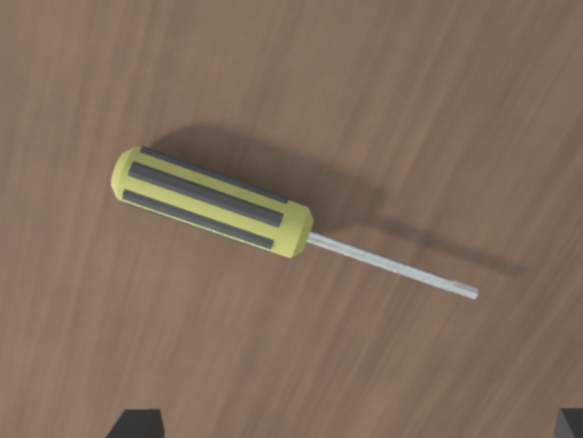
the screwdriver @ <239, 210> observed depth (centimetres) ... 18
distance the surface at <194, 52> to the screwdriver @ <239, 210> (centimetres) ... 5
the surface at <215, 43> observed depth (centimetres) ... 18
measured distance the surface at <21, 361> to the surface at <215, 43> (centimetres) ... 15
